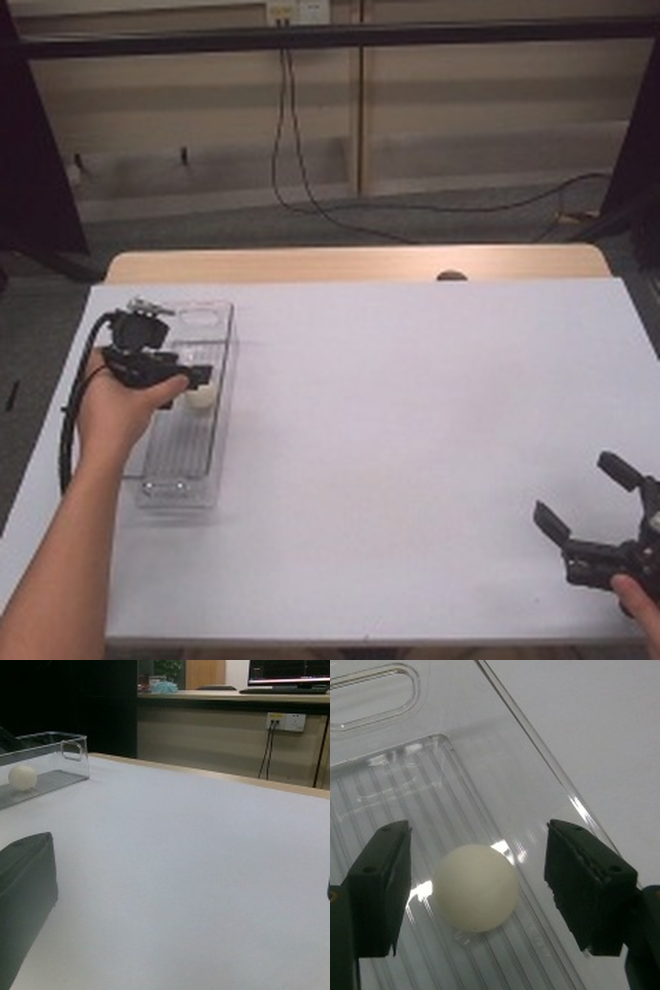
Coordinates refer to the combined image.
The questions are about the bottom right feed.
<question>From this vantage point, how far off is point 432,773? (Unit: m) Answer in JSON.</question>
<answer>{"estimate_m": 0.187}</answer>
<question>How far does point 402,932 lie from the point of view of this shot? (Unit: m) Answer in JSON.</question>
<answer>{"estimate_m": 0.148}</answer>
<question>Guess how far point 421,682 is from the lens. (Unit: m) Answer in JSON.</question>
<answer>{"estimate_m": 0.216}</answer>
<question>Tell me by how much point 609,769 is farther from the camera than point 452,821. (Unit: m) Answer in JSON.</question>
<answer>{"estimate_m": 0.042}</answer>
<question>Let me know the depth of point 502,781. (Unit: m) Answer in JSON.</question>
<answer>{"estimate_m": 0.197}</answer>
<question>Depth to point 437,916, please. (Unit: m) Answer in JSON.</question>
<answer>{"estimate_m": 0.154}</answer>
<question>Not the pixel distance, the real one: how far is point 452,821 from point 421,682? (Unit: m) Answer in JSON.</question>
<answer>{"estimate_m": 0.114}</answer>
<question>Checking: how far is point 437,916 from point 402,932? (Unit: m) Answer in JSON.</question>
<answer>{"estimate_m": 0.020}</answer>
